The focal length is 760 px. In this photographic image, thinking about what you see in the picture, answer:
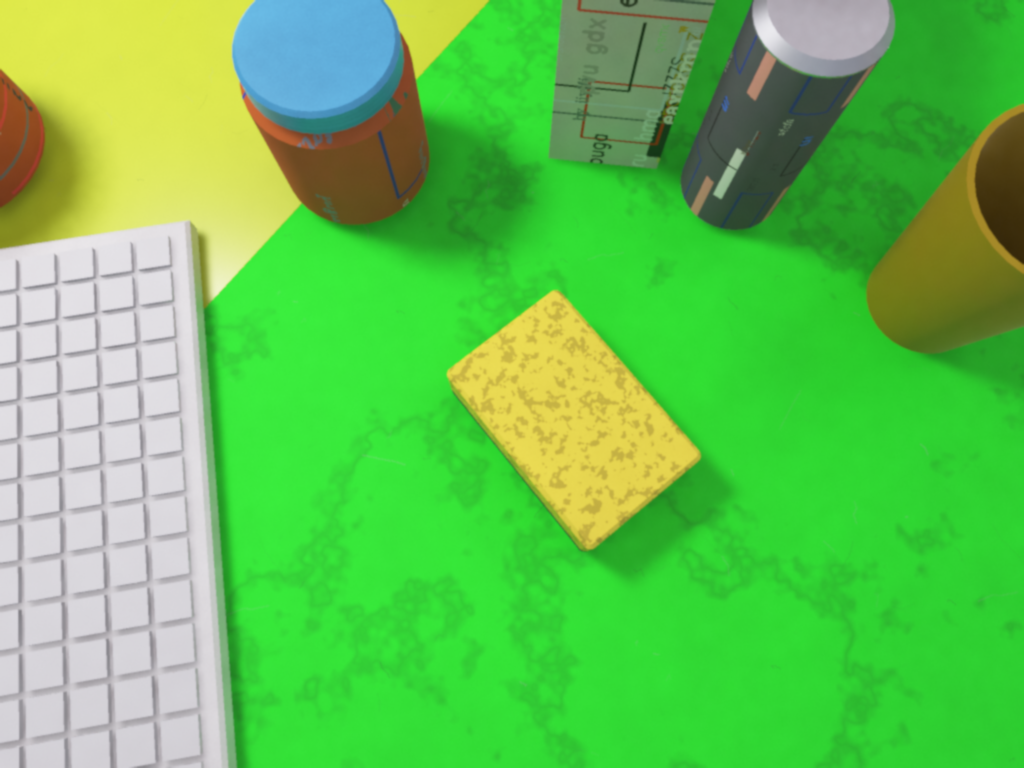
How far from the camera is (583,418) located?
0.346 m

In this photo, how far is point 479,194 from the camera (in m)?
0.410

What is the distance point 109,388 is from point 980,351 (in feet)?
1.423

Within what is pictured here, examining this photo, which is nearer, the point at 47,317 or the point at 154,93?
the point at 47,317

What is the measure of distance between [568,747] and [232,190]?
32.7 cm

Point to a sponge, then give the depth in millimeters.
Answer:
(571, 420), 345 millimeters

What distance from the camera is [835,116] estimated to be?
1.016 ft

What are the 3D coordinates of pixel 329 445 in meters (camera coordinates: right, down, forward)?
(-0.090, 0.030, 0.375)

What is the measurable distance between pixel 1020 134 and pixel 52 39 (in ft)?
1.622

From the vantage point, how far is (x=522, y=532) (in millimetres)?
365

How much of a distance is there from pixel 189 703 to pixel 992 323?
38.1cm

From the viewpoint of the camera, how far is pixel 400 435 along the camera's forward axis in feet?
1.235

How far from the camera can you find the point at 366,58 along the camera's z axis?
1.040ft

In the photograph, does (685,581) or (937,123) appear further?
(937,123)

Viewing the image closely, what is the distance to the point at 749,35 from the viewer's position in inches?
11.39

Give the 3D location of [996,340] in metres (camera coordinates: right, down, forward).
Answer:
(0.248, -0.022, 0.389)

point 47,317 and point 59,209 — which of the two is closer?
point 47,317

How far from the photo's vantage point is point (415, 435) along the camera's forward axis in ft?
1.235
